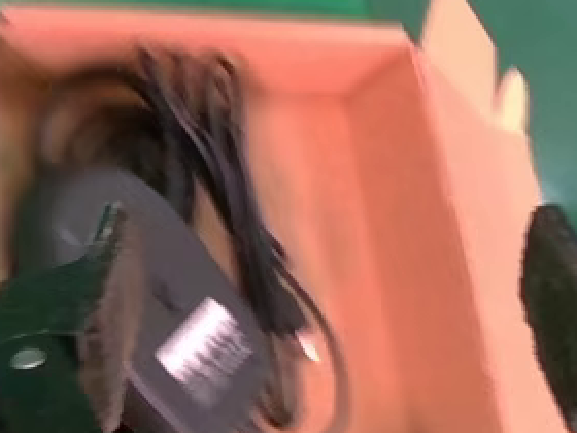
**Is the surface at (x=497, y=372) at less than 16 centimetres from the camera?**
no

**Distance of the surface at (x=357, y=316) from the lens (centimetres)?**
roughly 40 centimetres

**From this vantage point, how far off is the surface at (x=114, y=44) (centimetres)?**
roughly 35 centimetres

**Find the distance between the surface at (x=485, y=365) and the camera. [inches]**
roughly 14 inches

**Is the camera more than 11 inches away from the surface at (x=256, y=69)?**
yes

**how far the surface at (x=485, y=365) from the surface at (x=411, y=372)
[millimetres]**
roughly 42 millimetres

